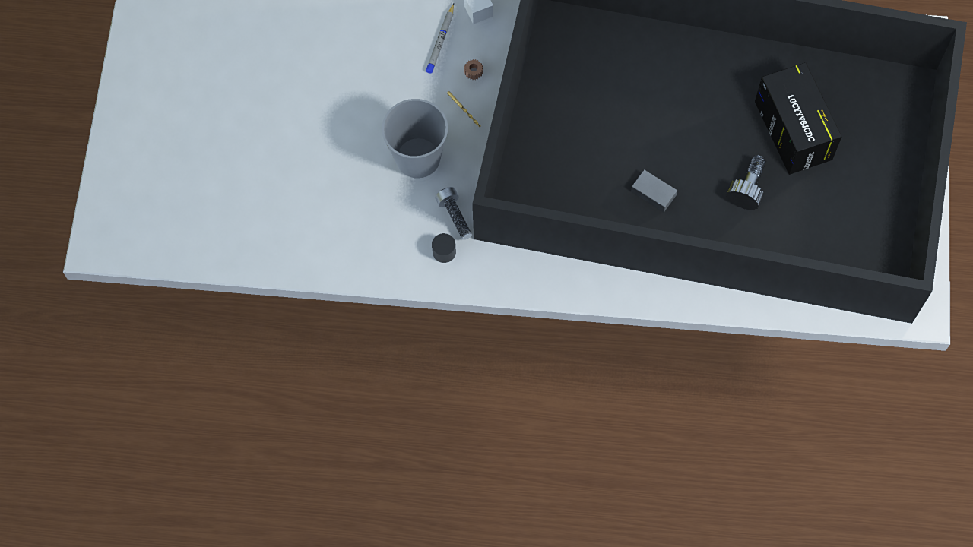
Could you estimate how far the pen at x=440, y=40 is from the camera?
250 cm
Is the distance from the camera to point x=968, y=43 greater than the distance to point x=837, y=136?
Yes
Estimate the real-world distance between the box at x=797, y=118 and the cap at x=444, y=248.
51 cm
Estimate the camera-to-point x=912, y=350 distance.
319 cm
